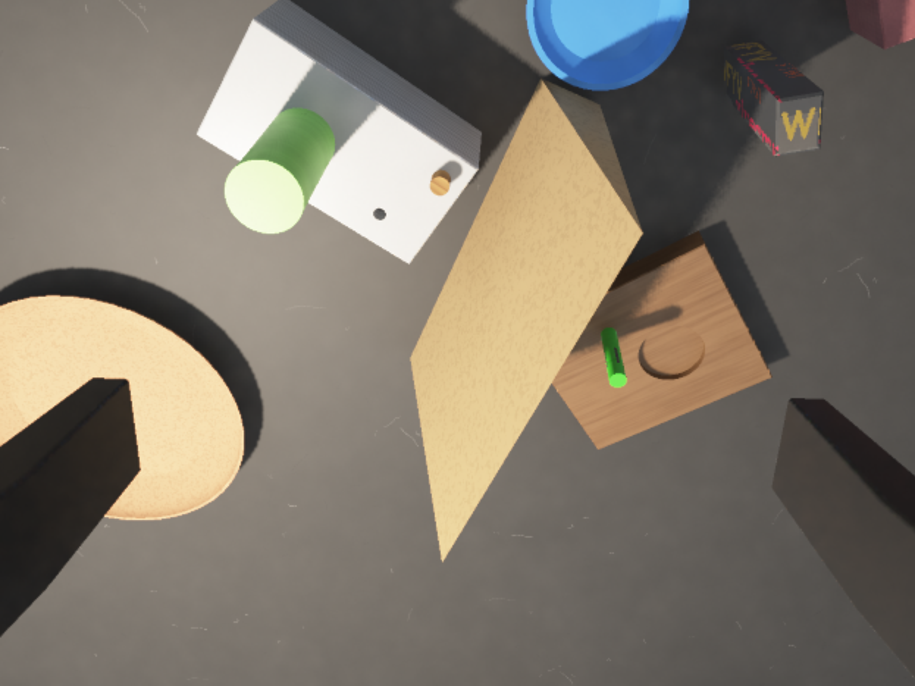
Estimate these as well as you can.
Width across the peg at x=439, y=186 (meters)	0.007 m
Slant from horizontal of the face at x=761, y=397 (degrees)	0°
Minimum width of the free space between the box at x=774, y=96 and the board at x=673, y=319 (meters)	0.054 m
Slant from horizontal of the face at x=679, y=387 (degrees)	1°
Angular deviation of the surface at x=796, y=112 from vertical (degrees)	90°
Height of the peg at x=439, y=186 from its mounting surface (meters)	0.006 m
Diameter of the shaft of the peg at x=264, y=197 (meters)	0.022 m
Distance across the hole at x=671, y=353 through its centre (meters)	0.028 m
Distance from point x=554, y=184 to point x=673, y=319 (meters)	0.099 m
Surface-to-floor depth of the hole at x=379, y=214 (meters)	0.007 m
